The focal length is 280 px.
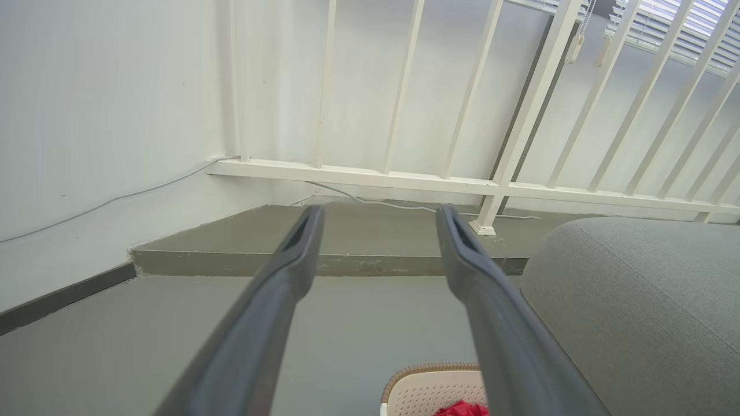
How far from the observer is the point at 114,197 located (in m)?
0.56

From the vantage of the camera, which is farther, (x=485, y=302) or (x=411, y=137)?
(x=411, y=137)

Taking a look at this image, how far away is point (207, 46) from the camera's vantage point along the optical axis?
59.1cm

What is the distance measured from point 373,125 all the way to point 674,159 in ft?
3.79

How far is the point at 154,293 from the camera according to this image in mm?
637

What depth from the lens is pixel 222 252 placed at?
27.01 inches

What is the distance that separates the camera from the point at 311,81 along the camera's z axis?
0.86 m

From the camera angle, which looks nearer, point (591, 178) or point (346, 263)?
point (346, 263)

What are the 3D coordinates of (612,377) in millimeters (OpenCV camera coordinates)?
(406, 297, 444)

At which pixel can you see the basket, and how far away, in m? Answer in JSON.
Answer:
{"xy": [427, 384], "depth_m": 0.444}

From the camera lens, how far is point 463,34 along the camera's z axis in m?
0.88

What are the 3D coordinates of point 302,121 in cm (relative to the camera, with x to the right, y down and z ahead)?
(-21.0, -25.0, 89.6)

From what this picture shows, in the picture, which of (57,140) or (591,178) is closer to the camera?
(57,140)

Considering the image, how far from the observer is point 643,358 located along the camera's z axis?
15.94 inches

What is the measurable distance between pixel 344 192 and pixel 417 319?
1.628 feet

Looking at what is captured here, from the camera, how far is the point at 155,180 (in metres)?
0.62

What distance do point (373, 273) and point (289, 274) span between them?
73.9cm

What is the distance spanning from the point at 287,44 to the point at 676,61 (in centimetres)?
121.3
